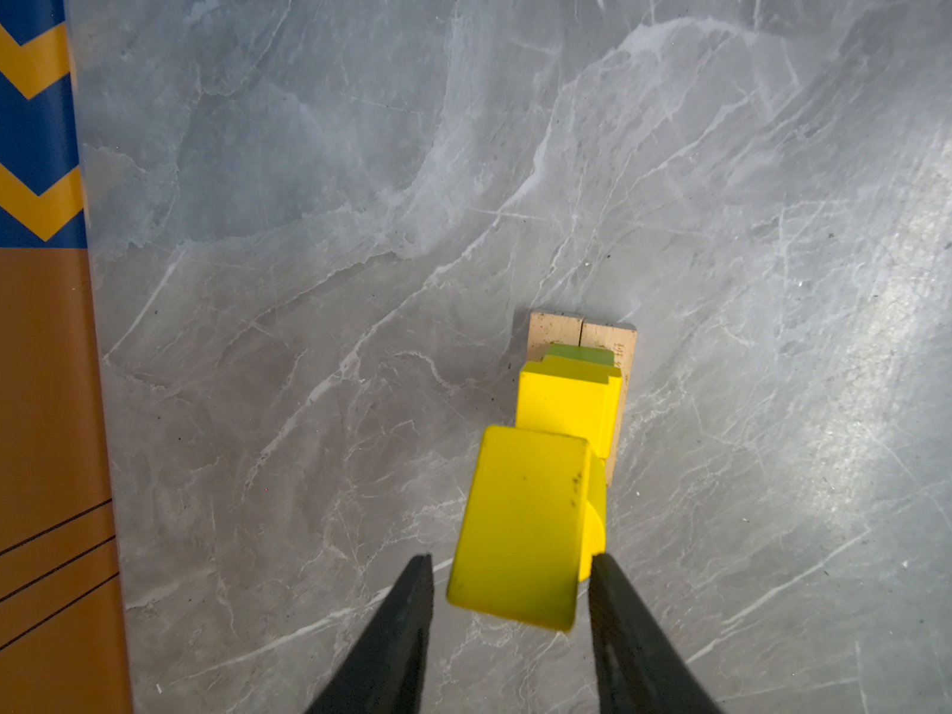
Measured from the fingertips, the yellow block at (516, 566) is 0.4 inches away.
